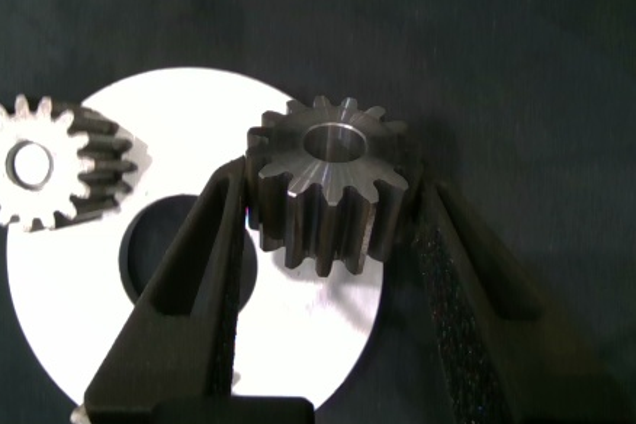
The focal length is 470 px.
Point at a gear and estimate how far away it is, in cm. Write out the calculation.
Pixel: (51, 169)
Edge pixels: (38, 226), (61, 103)
Apparent span = √((61 - 38)² + (226 - 103)²) = 125 px
Physical span ≈ 3.8 cm
Distance from the camera = focal length × physical span / apparent span = 470 × 3.8 / 125 = 14.3 cm
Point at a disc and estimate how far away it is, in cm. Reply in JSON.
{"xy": [183, 111], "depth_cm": 16.4}
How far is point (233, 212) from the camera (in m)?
0.10
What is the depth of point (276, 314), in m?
0.17
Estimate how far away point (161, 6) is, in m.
0.17
